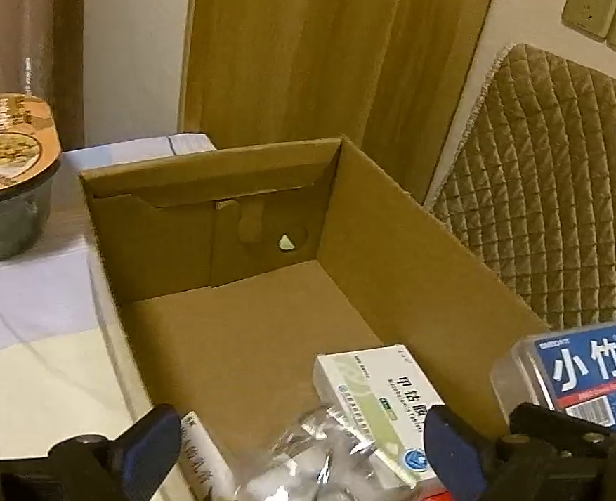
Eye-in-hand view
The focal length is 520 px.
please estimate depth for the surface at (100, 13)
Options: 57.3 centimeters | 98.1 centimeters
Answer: 98.1 centimeters
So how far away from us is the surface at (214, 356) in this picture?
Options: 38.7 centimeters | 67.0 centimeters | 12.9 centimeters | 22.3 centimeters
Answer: 38.7 centimeters
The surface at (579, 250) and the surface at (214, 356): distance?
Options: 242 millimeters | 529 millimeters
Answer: 529 millimeters
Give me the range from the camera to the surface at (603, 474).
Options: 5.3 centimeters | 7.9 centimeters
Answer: 7.9 centimeters
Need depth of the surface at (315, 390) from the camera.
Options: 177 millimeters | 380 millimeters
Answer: 380 millimeters
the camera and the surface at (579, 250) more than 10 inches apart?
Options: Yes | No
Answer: Yes
